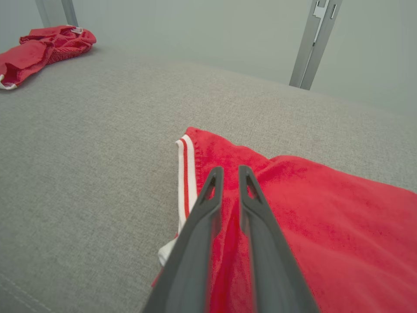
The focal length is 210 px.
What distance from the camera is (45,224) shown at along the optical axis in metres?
0.182

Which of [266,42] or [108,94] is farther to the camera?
[266,42]

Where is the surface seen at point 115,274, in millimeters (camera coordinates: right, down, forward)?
(-65, 83, 153)

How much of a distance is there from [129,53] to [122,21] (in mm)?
462

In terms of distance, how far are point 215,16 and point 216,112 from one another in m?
0.512

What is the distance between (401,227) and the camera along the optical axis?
6.08 inches

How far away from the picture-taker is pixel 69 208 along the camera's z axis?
0.190 meters

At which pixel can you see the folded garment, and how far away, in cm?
(335, 226), 15.2 cm

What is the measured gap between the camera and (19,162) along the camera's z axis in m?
0.224

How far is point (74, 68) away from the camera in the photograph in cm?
38.4

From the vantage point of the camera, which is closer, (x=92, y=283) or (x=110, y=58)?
(x=92, y=283)

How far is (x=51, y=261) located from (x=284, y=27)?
27.67 inches

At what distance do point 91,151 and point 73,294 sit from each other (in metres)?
0.136

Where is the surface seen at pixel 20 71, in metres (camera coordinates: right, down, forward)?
(-0.290, -0.131, 0.335)

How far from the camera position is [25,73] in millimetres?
337

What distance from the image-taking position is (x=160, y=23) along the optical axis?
73.2 centimetres

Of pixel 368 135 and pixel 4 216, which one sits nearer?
pixel 4 216

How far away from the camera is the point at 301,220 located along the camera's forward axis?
0.513ft
